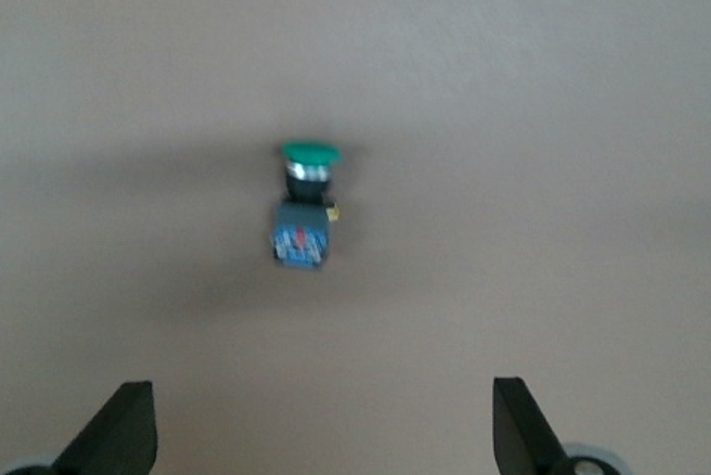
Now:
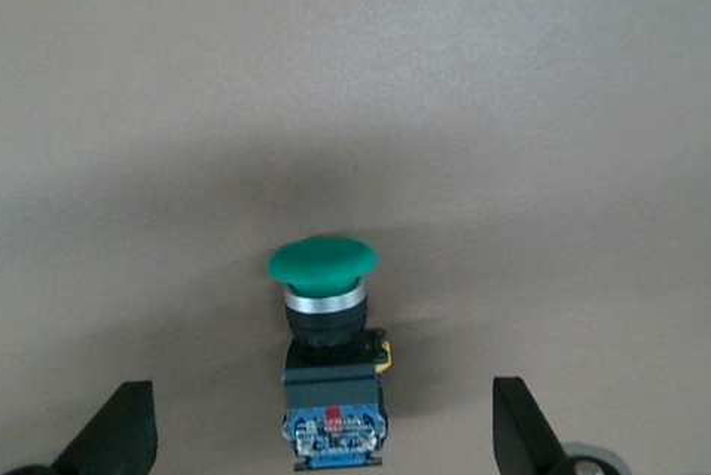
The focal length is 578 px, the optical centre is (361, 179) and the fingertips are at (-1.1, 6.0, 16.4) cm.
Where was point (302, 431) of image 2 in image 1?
[281, 238]
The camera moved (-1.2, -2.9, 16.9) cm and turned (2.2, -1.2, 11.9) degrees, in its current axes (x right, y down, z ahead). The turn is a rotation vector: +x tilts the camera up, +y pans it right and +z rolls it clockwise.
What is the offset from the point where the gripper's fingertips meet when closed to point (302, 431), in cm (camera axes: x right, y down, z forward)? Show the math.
In image 1: (281, 238)
Lens distortion: small
With the camera's turn undone = (281, 238) rotated by (-2.2, 1.2, -11.9) degrees = (309, 274)
Disparity in y = 274 - 431 = -157 px
Pixels from centre = 274 - 179 = 95 px
Depth = (focal length * move down - pixels from centre * move ahead) / disparity = (578 * (-2.9) - 95 * 16.9) / (-157) = (-1676.2 - 1605.5) / (-157) = -3281.7 / (-157) = 20.9 cm
Right of the camera = (x - centre x) * depth / focal length = (302 - 361) * 20.9 / 578 = -2.1 cm
Down from the camera = (y - centre y) * depth / focal length = (431 - 179) * 20.9 / 578 = 9.1 cm
From the fingertips = (right, down, depth) - fingertips = (-2.1, 9.1, 20.9) - (-1.1, 6.0, 16.4) = (-1.0, 3.1, 4.5) cm
Is that point where the fingertips would close? no
